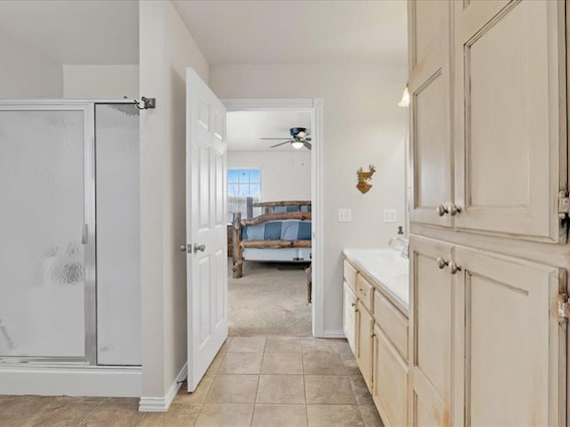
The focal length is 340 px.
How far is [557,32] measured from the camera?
21.7 inches

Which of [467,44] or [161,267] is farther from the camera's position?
[161,267]

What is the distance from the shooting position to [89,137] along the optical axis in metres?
2.26

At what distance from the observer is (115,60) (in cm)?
304

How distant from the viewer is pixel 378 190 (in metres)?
3.16

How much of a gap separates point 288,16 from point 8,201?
2253 mm

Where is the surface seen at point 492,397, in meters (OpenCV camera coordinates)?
(0.44, 0.39, 0.74)

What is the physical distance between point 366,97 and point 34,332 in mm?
3156

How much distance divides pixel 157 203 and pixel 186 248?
0.33 metres

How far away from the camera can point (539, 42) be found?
59 cm

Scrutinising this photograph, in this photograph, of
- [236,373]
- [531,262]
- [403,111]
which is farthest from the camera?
[403,111]

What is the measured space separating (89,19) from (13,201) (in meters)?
1.37

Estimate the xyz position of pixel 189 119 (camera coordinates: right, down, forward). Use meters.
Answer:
(-0.59, -0.58, 2.12)

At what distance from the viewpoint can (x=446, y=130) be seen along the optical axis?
37.0 inches

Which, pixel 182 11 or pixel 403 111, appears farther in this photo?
pixel 403 111

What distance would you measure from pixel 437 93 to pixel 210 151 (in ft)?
6.12

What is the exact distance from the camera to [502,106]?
697 mm

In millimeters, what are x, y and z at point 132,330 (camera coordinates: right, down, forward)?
(-1000, 769, 2249)

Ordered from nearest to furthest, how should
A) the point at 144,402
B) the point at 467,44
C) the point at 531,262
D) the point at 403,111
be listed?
the point at 531,262 → the point at 467,44 → the point at 144,402 → the point at 403,111

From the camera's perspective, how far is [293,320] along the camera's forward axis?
363 cm

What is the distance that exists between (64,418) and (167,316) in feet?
2.56

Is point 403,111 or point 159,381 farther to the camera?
point 403,111

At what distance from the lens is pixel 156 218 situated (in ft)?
6.68
